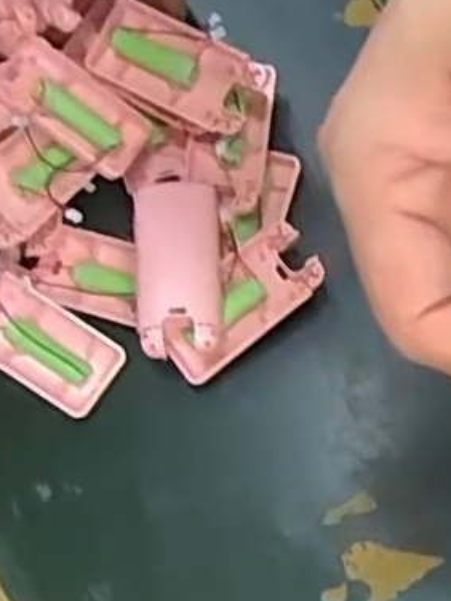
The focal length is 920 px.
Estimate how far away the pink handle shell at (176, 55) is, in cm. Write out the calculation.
Edges: (84, 41), (241, 119)
Physical span ≈ 9.6 cm
Apparent span = √((241 - 84)² + (119 - 41)²) = 175 px
Distance = focal length · physical span / apparent span = 920 · 9.6 / 175 = 50.5 cm
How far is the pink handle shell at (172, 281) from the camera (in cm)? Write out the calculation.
Edges: (161, 182), (166, 359)
Physical span ≈ 9.4 cm
Apparent span = √((166 - 161)² + (359 - 182)²) = 177 px
Distance = focal length · physical span / apparent span = 920 · 9.4 / 177 = 48.9 cm
